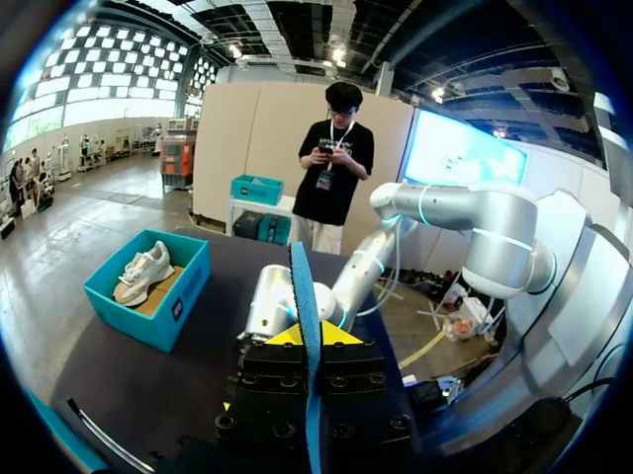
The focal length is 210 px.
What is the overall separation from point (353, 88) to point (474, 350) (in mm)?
2469

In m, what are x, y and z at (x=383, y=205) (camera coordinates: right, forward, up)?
(0.198, 0.580, 0.105)

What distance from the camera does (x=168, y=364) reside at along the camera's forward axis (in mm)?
360

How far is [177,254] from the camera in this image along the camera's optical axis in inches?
26.04

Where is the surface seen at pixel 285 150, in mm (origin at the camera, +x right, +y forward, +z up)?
(-307, 2004, 944)

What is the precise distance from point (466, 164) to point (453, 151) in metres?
0.150

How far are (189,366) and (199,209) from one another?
252.6cm

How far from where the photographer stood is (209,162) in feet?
7.067

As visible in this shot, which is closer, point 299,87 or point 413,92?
point 299,87

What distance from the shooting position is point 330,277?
0.867m

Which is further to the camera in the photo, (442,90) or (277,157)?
(442,90)

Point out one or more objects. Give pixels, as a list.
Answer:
- insole (305,296)

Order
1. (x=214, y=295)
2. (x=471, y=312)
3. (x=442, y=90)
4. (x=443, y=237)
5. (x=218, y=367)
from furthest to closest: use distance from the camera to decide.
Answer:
(x=442, y=90) → (x=443, y=237) → (x=471, y=312) → (x=214, y=295) → (x=218, y=367)

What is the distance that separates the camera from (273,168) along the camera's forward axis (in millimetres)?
2103

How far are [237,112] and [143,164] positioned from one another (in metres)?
5.654

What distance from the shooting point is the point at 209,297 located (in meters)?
0.609

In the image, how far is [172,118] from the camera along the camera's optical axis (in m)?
2.872

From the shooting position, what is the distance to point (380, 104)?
157.5 centimetres
